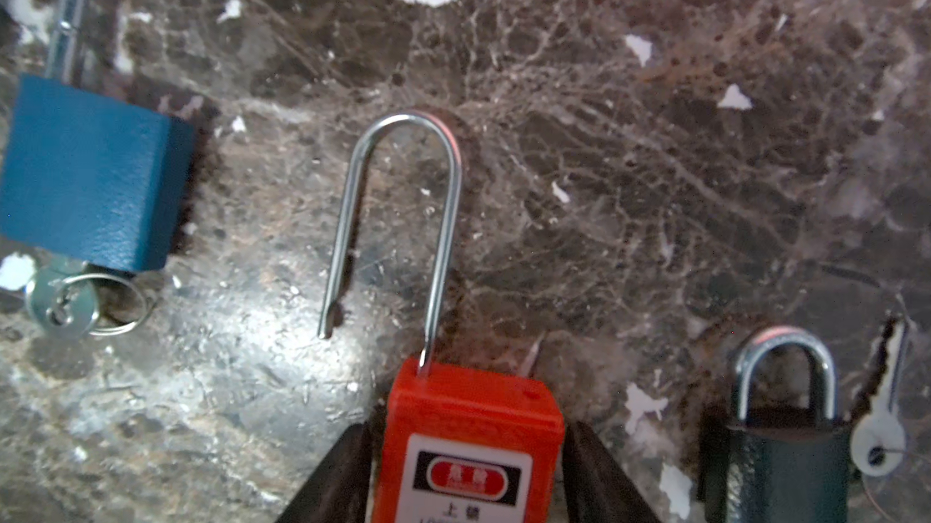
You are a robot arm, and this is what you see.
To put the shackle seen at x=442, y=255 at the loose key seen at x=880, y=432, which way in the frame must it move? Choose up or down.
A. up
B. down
B.
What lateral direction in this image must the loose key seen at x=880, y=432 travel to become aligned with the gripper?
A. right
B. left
B.
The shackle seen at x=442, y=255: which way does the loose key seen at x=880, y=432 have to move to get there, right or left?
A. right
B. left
B.
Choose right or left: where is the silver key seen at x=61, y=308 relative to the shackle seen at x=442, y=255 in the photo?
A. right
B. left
B.
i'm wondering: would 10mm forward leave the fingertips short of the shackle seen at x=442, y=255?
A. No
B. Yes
B.
